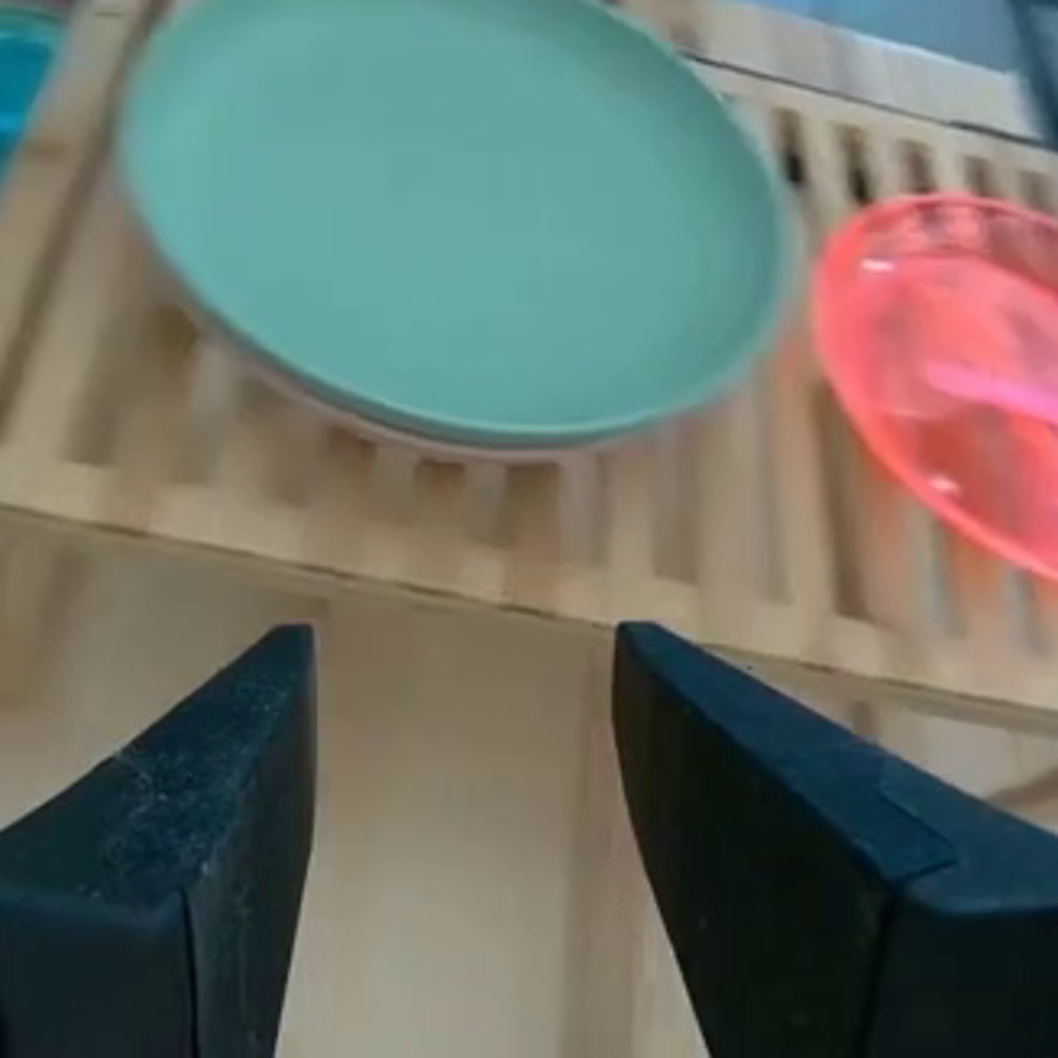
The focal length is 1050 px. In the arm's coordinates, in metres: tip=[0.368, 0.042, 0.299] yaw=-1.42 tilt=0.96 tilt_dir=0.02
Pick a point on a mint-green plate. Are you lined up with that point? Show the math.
Mint-green plate: at (454, 186)
Spot straight below the gripper: (246, 1023)
Error right in the picture ≈ 0.026 m
Error up in the picture ≈ 0.180 m
Picture right, in the arm's axes = (cos(yaw), sin(yaw)) = (cos(-1.42), sin(-1.42)) = (0.150, -0.989)
Picture up, in the arm's axes = (-sin(yaw), cos(yaw)) = (0.989, 0.150)
Move = error right · picture right + error up · picture up = 0.026 · (0.150, -0.989) + 0.180 · (0.989, 0.150) = (0.182, 0.001) m
Target = tip + move = (0.368, 0.042) + (0.182, 0.001) = (0.550, 0.043) m
Length of the move = √(0.182² + 0.001²) = 0.182 m
Lined up (within 0.02 m)? 0.182 ≥ 0.02, so no
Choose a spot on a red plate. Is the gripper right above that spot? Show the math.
Red plate: at (1049, 399)
Spot straight below the gripper: (246, 1023)
Error right in the picture ≈ 0.231 m
Error up in the picture ≈ 0.163 m
Picture right, in the arm's axes = (cos(yaw), sin(yaw)) = (cos(-1.42), sin(-1.42)) = (0.150, -0.989)
Picture up, in the arm's axes = (-sin(yaw), cos(yaw)) = (0.989, 0.150)
Move = error right · picture right + error up · picture up = 0.231 · (0.150, -0.989) + 0.163 · (0.989, 0.150) = (0.196, -0.204) m
Target = tip + move = (0.368, 0.042) + (0.196, -0.204) = (0.564, -0.162) m
Length of the move = √(0.196² + (-0.204)²) = 0.283 m
Lined up (within 0.02 m)? 0.283 ≥ 0.02, so no
